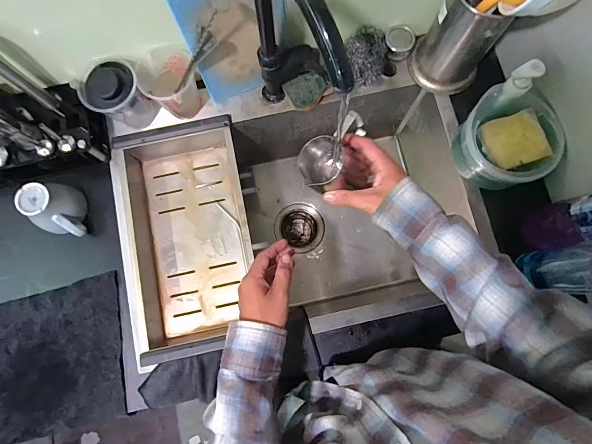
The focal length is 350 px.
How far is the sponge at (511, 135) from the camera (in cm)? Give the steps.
Edge pixels: (482, 151), (543, 130)
Actual span ≈ 9.8 cm
Span in the image = √((543 - 482)² + (151 - 130)²) = 65 px
Distance = focal length · actual span / span in the image = 350 · 9.8 / 65 = 52.8 cm
